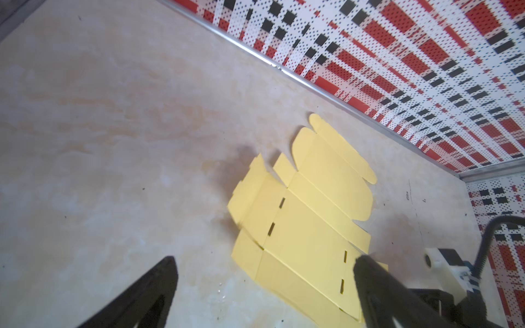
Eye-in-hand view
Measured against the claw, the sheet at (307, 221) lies right.
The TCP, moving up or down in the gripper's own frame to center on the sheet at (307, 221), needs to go 13.5 cm down.
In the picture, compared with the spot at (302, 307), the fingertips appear higher.
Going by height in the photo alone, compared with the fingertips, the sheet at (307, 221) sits higher.
